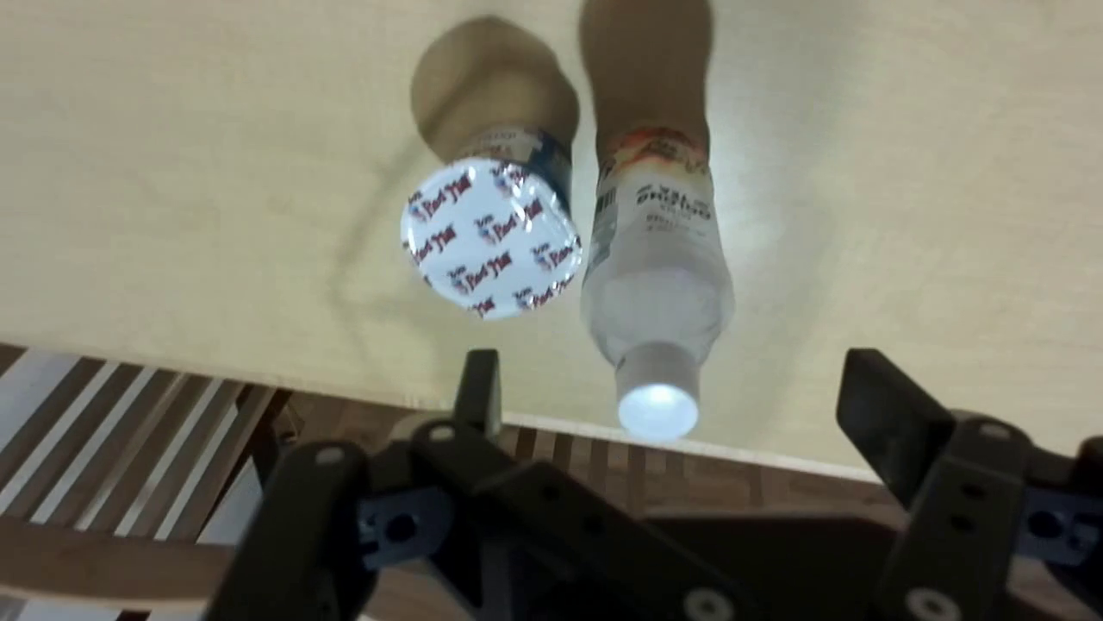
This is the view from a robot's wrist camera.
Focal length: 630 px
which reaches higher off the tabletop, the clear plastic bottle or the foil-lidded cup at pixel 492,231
clear plastic bottle
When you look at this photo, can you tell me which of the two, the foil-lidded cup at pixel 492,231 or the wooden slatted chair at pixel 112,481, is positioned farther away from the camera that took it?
wooden slatted chair
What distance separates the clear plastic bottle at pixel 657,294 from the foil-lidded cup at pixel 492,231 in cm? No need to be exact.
12
